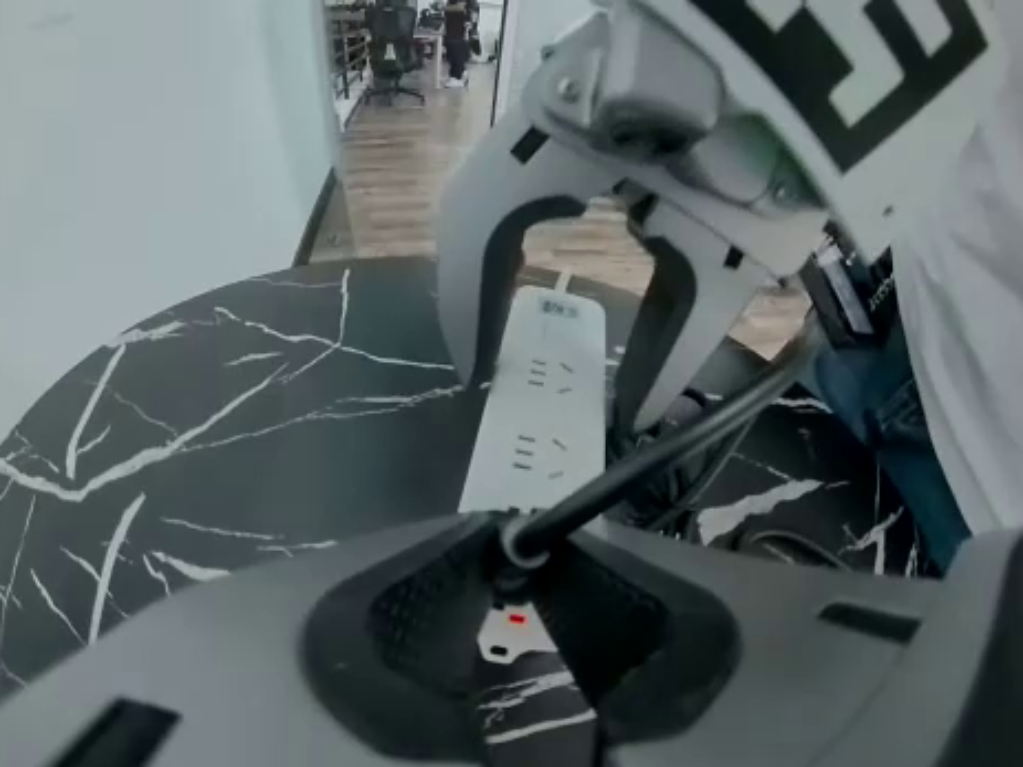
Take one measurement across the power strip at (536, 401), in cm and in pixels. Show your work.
True size ≈ 5.2 cm
Opposite edges: (490, 390), (603, 418)
Size in the image = sqrt((603 - 490)^2 + (418 - 390)^2) = 116 px
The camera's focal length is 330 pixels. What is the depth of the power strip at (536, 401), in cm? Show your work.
Depth = focal length * true size / size in the image = 330 * 5.2 / 116 = 14.8 cm
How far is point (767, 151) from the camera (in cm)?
6.3
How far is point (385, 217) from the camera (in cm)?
161.4
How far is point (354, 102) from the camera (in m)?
2.64
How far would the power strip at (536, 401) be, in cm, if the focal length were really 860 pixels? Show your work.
Depth = focal length * true size / size in the image = 860 * 5.2 / 116 = 38.6 cm
